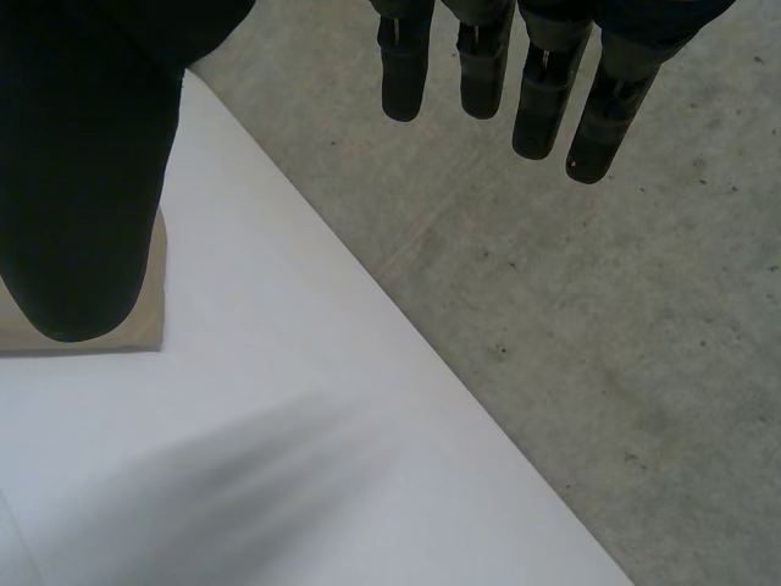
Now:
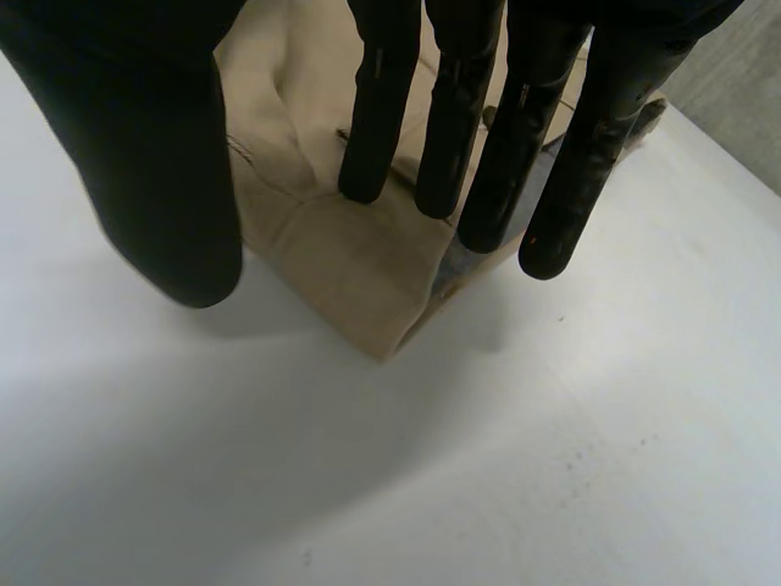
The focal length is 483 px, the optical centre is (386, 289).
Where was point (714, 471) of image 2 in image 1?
out of view
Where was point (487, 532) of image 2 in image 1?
out of view
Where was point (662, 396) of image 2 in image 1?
out of view
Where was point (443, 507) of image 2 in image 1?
out of view
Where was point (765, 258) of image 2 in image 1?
[393, 439]
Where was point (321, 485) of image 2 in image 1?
out of view
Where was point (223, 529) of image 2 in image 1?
out of view
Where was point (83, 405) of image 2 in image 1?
out of view
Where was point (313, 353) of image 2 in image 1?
out of view
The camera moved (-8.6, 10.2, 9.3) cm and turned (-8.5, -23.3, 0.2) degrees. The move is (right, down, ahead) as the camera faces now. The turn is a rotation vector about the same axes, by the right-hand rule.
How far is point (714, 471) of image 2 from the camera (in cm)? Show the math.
Match in image 1: out of view, so can't triangulate
Depth by eye ≈ 16.5 cm
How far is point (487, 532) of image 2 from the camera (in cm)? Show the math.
Match in image 1: out of view, so can't triangulate
Depth by eye ≈ 11.5 cm
